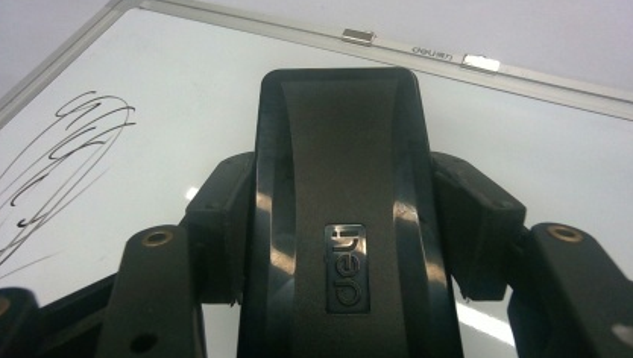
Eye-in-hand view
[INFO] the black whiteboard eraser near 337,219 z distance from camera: 0.076 m.
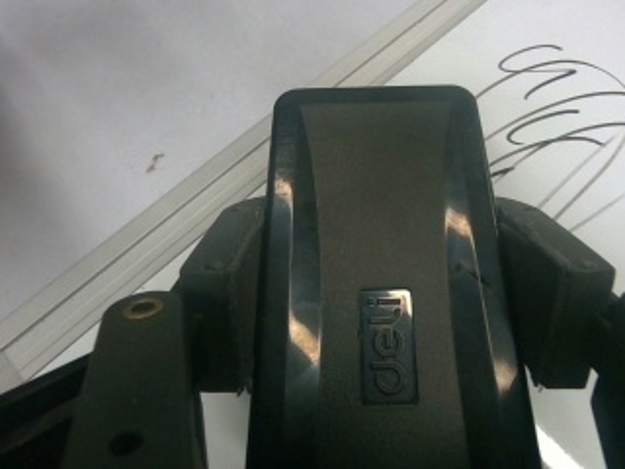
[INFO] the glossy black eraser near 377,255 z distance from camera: 0.078 m.
